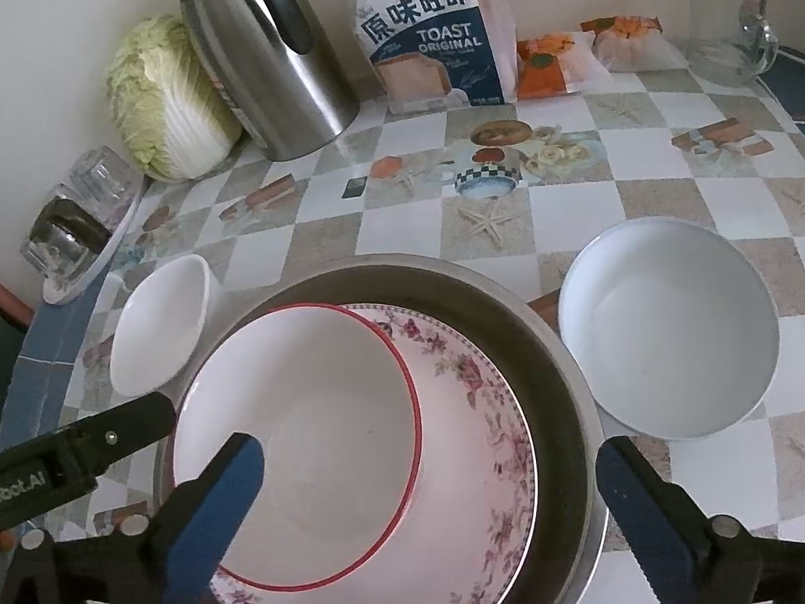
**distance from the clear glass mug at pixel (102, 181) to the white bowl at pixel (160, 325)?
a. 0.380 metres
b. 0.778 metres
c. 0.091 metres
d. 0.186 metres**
a.

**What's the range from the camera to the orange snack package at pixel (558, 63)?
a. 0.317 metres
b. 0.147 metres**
a.

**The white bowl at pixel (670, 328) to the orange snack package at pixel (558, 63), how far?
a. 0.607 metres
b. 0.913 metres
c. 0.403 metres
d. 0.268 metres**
d.

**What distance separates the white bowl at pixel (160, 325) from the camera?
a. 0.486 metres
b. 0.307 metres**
b.

